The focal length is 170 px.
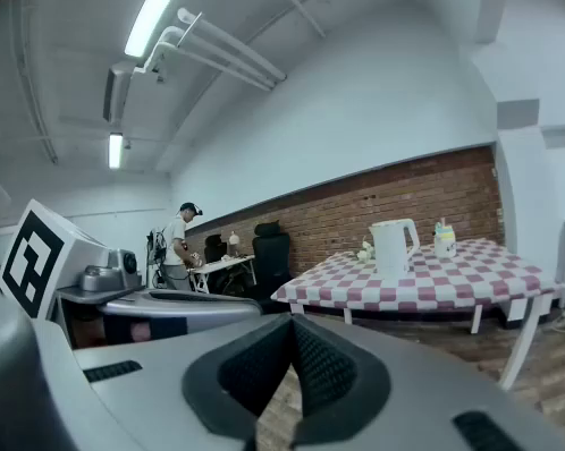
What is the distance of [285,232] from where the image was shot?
2014mm

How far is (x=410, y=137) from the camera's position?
1022 millimetres

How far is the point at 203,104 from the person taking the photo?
2222 mm

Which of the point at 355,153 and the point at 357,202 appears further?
the point at 357,202

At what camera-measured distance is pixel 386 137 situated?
3.728ft

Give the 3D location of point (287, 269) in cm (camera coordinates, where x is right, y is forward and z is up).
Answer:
(5.3, 179.3, -46.8)

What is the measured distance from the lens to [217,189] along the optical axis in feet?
8.62

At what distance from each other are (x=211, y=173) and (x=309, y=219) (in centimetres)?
189.9

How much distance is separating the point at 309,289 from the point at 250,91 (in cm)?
253.3

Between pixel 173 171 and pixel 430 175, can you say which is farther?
pixel 173 171

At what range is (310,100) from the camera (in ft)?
4.92

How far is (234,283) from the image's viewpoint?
213.3 cm

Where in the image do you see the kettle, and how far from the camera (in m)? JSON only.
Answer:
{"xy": [391, 246], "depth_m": 0.660}

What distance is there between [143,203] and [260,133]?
11.647 feet

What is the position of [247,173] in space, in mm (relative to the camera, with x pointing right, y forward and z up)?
(-444, 2135, 661)

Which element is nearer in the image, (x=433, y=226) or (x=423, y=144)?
(x=423, y=144)

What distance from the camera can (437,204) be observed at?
1045 millimetres

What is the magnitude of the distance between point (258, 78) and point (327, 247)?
2084mm
